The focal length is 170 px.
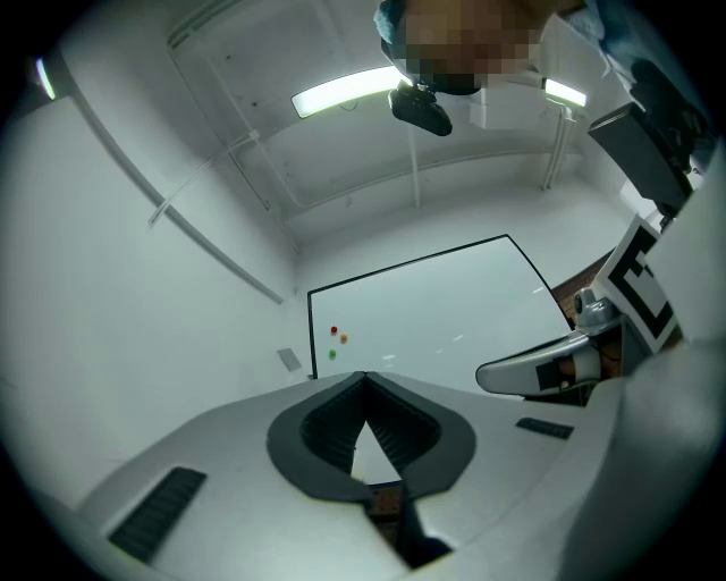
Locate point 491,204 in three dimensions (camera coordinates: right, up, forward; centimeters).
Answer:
(168.1, 112.5, 180.3)

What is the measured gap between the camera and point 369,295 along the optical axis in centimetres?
79.6

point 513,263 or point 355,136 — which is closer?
point 513,263

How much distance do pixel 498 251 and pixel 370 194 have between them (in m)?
1.574

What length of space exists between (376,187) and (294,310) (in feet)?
5.358

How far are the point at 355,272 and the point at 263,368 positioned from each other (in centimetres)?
120.6

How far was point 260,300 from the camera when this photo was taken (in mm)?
1338

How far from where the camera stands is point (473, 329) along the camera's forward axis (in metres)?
0.614

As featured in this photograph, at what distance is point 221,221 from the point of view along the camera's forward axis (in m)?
1.026

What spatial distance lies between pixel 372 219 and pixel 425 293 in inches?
65.84

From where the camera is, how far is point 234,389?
0.789 m

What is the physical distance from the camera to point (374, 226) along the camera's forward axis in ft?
6.722

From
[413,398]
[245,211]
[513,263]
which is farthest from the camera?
[245,211]

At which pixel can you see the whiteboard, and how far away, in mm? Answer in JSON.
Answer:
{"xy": [442, 319], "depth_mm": 666}

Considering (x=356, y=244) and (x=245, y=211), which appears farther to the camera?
(x=356, y=244)

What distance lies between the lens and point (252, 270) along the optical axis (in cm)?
126.3

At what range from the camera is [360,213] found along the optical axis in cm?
205.4

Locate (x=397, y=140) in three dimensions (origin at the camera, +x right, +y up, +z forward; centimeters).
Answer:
(37.0, 163.6, 149.1)
